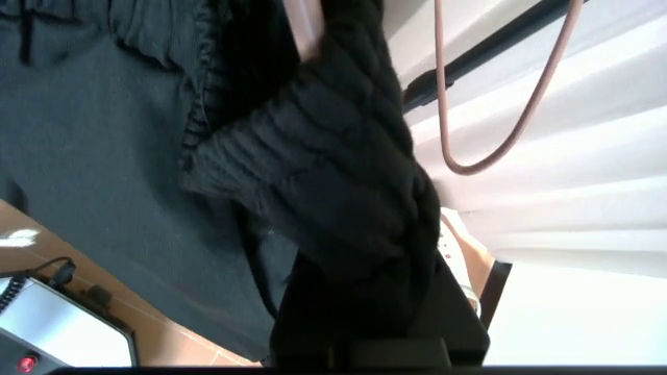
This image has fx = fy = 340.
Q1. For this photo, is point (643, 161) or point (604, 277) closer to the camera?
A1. point (643, 161)

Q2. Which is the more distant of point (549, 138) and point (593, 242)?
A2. point (593, 242)

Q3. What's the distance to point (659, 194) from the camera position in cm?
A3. 72.7

